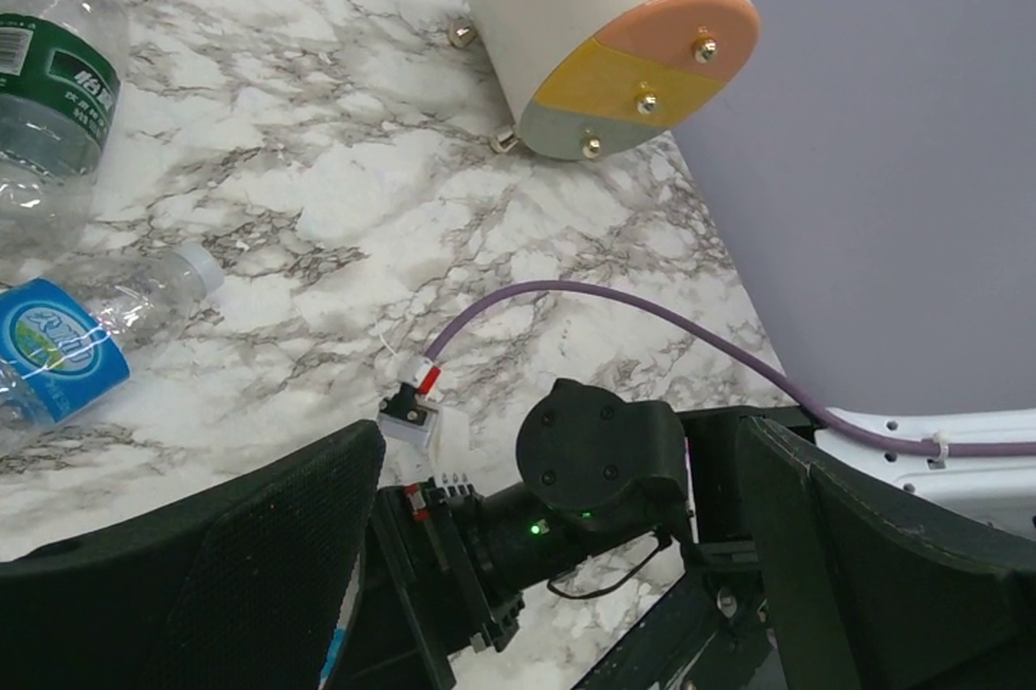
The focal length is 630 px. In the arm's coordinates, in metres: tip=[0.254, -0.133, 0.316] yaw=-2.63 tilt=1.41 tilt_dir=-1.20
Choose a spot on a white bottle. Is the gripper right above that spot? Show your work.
White bottle: pixel (76, 329)
Going straight down, the gripper lands at: (221, 575)
Error right in the picture ≈ -0.102 m
Error up in the picture ≈ 0.098 m
Picture right, in the arm's axes = (cos(yaw), sin(yaw)) = (cos(-2.63), sin(-2.63)) = (-0.872, -0.490)
Picture up, in the arm's axes = (-sin(yaw), cos(yaw)) = (0.490, -0.872)
Move = error right * picture right + error up * picture up = -0.102 * (-0.872, -0.490) + 0.098 * (0.490, -0.872) = (0.137, -0.035) m
Goal = tip + move = (0.254, -0.133) + (0.137, -0.035) = (0.391, -0.168) m
Length of the move = sqrt(0.137^2 + (-0.035)^2) = 0.141 m
Lined up (within 0.02 m)? 0.141 >= 0.02, so no
